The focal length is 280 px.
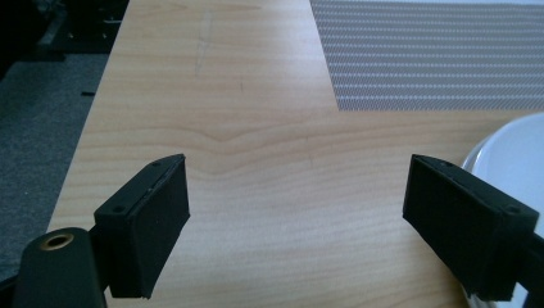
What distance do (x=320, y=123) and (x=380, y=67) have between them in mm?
86

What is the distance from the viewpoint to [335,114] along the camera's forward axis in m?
0.204

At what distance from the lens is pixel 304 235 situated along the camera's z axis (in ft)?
0.506

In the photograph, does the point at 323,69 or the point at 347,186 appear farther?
the point at 323,69

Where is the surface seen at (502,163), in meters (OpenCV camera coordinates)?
(0.142, 0.006, 0.170)

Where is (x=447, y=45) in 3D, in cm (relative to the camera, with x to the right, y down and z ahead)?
(16.3, -10.2, 25.8)

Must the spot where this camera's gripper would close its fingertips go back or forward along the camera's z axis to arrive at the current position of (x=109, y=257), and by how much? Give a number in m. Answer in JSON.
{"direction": "back", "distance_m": 0.050}

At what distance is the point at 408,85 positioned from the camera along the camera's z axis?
0.225 metres

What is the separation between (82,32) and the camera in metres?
1.230

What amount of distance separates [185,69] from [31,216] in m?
0.894

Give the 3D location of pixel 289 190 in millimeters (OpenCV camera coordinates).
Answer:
(10, 22, 168)

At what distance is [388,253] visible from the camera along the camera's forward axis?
0.497 feet

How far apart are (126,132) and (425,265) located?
19.8 centimetres

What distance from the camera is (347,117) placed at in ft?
0.665

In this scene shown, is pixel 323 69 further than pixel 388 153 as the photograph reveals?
Yes

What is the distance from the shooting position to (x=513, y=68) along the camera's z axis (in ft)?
0.805

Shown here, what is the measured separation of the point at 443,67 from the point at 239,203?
0.697ft

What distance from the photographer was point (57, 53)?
3.851 ft

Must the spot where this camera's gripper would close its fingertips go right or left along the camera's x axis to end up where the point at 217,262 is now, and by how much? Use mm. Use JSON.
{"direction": "left", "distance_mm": 38}

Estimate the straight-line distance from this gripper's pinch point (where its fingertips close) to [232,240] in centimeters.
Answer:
6.2

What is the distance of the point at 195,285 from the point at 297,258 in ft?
0.174

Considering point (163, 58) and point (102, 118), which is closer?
point (102, 118)

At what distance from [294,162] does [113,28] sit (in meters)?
1.385

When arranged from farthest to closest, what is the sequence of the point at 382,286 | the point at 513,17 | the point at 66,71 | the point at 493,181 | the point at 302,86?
the point at 66,71, the point at 513,17, the point at 302,86, the point at 493,181, the point at 382,286

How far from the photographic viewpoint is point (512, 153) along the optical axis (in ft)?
0.568

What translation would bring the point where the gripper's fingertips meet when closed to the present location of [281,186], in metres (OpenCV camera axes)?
(-0.004, 0.012, 0.056)

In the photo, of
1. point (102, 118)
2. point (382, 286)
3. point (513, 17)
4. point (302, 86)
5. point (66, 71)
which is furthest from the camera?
point (66, 71)
